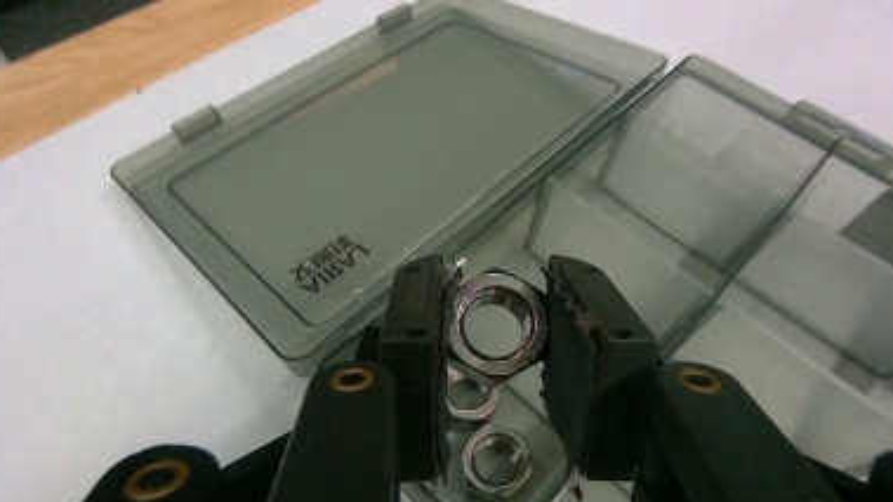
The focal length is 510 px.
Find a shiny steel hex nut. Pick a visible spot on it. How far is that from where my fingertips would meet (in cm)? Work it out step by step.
Where the fingertips would meet: at (491, 317), depth ≈ 11.4 cm
Shiny steel hex nut: at (498, 439), depth ≈ 16.0 cm
Forward = object depth - fingertip depth = 16.0 - 11.4 = 4.6 cm
Right of the fingertips ≈ 0.6 cm
Down from the fingertips ≈ 4.2 cm
Distance = sqrt(forward^2 + right^2 + down^2) = sqrt(4.6^2 + 0.6^2 + 4.2^2) = 6.3 cm
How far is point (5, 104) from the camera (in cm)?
26.5
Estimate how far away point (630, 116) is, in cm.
19.1
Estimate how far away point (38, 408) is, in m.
0.167
